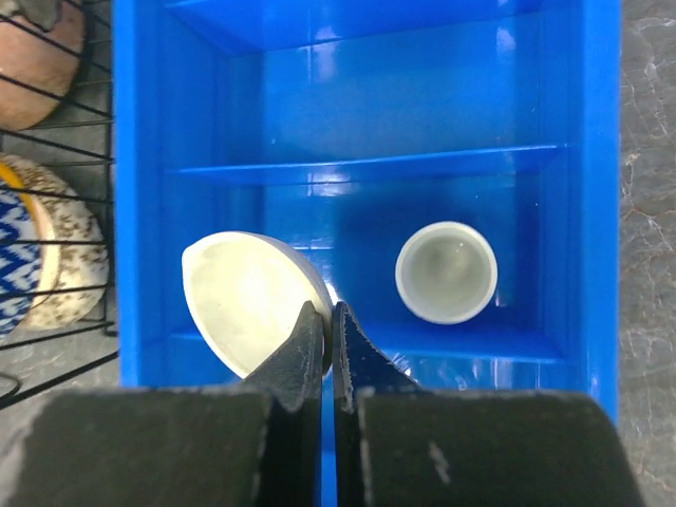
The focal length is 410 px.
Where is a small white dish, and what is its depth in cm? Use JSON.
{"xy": [447, 264], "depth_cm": 21.1}
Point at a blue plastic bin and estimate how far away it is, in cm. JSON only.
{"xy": [332, 127], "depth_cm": 23.8}
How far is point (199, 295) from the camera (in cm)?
15.9
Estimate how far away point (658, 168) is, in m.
0.200
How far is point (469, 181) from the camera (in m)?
0.219
